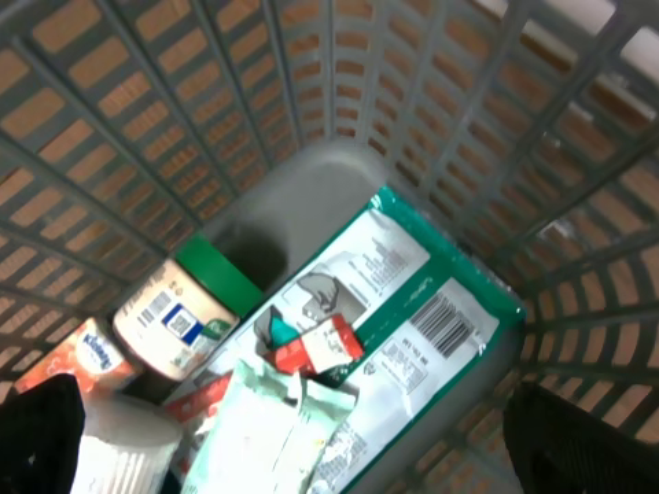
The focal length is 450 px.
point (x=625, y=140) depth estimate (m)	0.19
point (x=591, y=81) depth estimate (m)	0.18
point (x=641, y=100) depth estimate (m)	0.17
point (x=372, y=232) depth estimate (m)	0.34
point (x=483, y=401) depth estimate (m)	0.30
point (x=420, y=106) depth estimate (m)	0.27
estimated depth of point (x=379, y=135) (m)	0.34
